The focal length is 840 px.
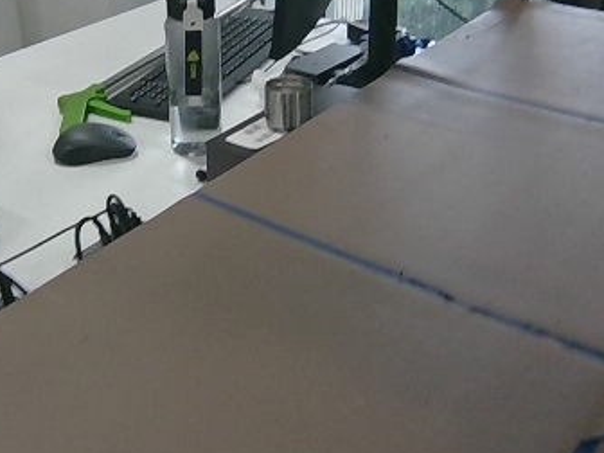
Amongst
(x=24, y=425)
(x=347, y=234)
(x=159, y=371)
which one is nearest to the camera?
(x=24, y=425)

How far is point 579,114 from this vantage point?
0.74 meters

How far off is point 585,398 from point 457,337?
77 millimetres

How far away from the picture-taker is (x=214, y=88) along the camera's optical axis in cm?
91.1

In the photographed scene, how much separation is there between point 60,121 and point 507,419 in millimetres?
635

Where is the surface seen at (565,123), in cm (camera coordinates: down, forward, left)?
(-8.8, 72.6, -21.9)

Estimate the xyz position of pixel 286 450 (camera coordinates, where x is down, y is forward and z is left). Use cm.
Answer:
(12.1, 47.1, 0.9)

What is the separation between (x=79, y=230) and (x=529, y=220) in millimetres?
388

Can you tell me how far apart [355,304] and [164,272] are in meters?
0.13

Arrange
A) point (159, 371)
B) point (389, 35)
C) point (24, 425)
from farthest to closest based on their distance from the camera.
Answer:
point (389, 35) → point (159, 371) → point (24, 425)

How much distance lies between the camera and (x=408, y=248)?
1.965 feet

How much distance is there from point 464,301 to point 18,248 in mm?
429

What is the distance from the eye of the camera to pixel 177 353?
521 millimetres

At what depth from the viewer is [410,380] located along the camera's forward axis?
0.51 m

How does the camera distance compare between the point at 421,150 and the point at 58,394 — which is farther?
the point at 421,150

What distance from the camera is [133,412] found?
486 millimetres

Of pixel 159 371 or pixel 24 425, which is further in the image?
pixel 159 371

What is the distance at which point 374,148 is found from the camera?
0.70 m

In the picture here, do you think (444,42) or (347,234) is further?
(444,42)

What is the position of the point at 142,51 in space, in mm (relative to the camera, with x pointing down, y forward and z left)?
(-223, 1041, 202)

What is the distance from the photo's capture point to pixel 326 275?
577 millimetres

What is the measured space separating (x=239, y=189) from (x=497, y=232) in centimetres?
19.1

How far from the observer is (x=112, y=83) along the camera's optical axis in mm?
988
